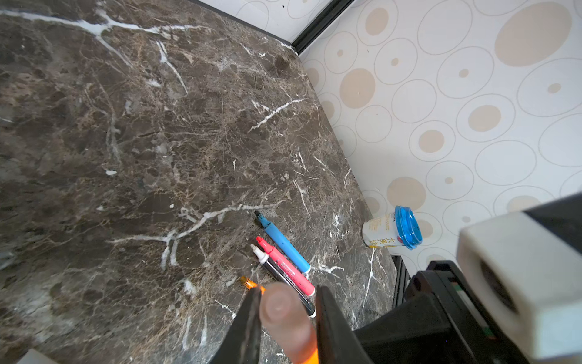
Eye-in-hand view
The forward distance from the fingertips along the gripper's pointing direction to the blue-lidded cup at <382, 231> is 31.4 cm.
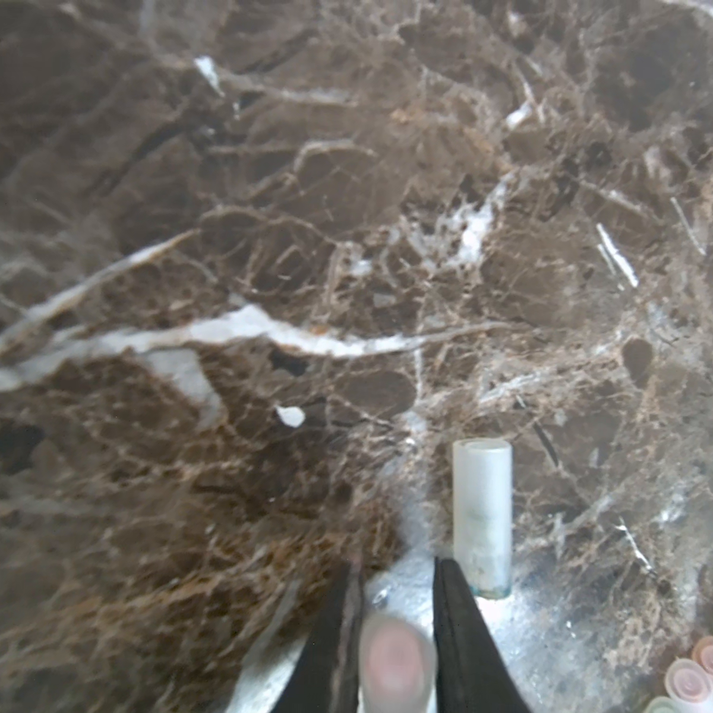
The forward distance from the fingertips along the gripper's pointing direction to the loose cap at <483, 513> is 1.2 cm.
